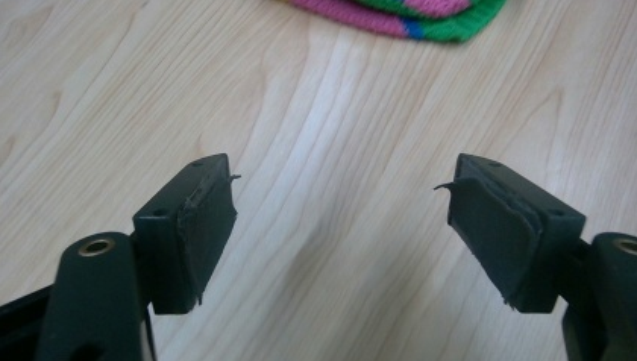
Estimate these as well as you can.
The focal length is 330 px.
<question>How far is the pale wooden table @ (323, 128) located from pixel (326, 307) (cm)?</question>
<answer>That's roughly 7.8 cm.</answer>
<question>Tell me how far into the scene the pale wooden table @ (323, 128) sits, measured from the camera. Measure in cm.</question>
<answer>15.3 cm, roughly.</answer>
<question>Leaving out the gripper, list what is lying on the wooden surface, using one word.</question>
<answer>Knitwear</answer>
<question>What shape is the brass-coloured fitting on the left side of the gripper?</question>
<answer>It is round.</answer>
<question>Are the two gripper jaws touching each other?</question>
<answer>No, there is an open gap between the two jaws.</answer>
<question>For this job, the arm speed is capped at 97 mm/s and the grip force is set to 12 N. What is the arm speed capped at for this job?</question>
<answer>97 mm/s</answer>
